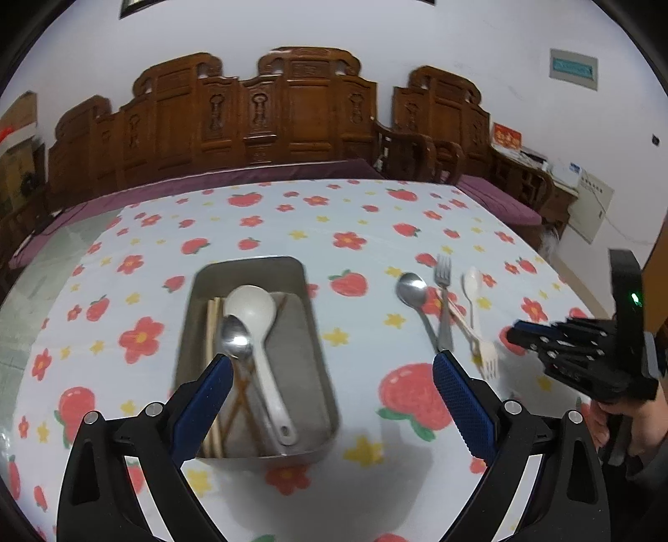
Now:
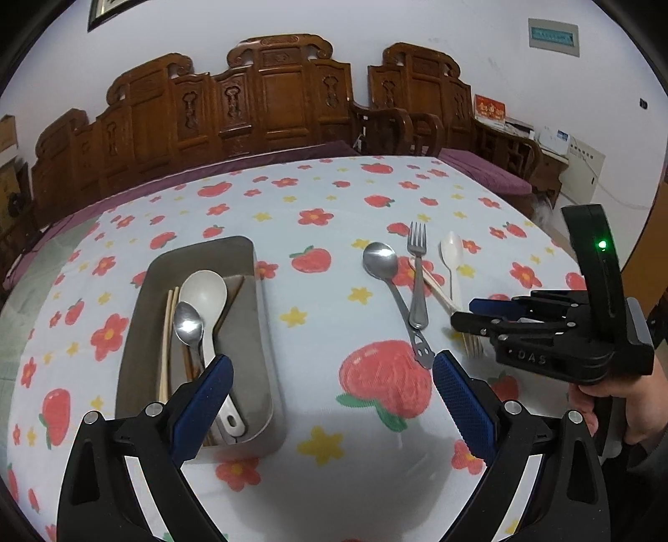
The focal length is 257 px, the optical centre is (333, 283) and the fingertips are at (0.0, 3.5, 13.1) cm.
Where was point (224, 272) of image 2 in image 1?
[269, 289]
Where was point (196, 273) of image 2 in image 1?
[241, 287]
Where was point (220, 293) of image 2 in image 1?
[267, 309]
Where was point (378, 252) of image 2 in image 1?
[412, 283]
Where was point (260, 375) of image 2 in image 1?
[308, 389]
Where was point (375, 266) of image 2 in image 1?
[408, 296]
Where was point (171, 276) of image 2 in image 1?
[215, 287]
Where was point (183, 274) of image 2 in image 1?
[228, 287]
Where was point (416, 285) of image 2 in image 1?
[443, 314]
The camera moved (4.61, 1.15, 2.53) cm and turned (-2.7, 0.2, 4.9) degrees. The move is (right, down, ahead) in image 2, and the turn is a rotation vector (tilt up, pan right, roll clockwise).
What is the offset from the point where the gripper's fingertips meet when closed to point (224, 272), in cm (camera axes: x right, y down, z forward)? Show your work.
Same point in image 1: (269, 289)
Lens distortion: too large to triangulate
Estimated depth ~ 28.3 cm
Right of the camera ~ -12.9 cm
Down from the camera ~ -1.3 cm
Offset = (right, down, depth) - fingertips = (-12.9, -1.3, 28.3) - (0.0, 3.5, 13.1) = (-12.9, -4.8, 15.2) cm
Between the fingers? no
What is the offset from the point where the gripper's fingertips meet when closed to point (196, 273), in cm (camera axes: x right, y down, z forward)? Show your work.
Same point in image 1: (241, 287)
Lens distortion: too large to triangulate
Estimated depth ~ 25.0 cm
Right of the camera ~ -14.9 cm
Down from the camera ~ -1.1 cm
Offset = (right, down, depth) - fingertips = (-14.9, -1.1, 25.0) - (0.0, 3.5, 13.1) = (-14.9, -4.6, 11.9) cm
Between the fingers? no
